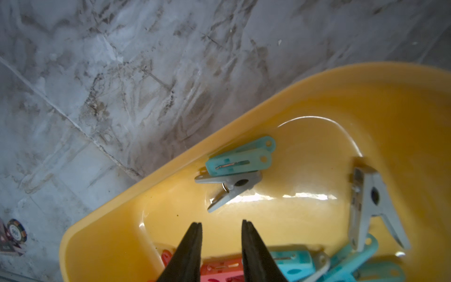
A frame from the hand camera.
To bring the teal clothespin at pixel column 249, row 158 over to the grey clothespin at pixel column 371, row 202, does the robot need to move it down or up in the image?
down
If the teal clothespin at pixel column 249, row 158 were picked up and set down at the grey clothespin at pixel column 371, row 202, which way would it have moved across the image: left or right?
right
